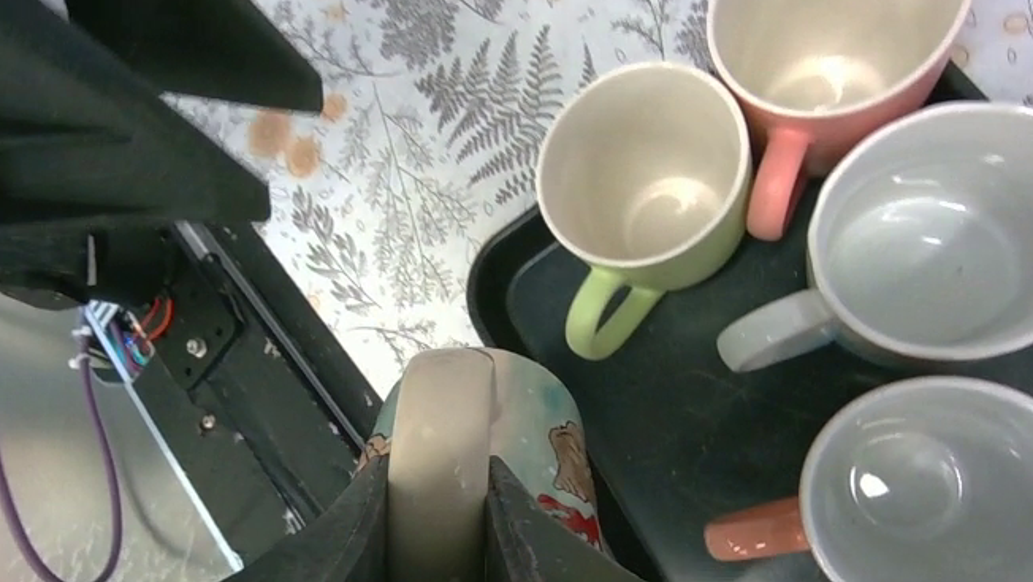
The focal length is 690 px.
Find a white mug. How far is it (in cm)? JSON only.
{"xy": [959, 218], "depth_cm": 29.6}
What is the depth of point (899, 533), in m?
0.30
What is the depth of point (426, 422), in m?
0.12
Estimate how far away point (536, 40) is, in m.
0.40
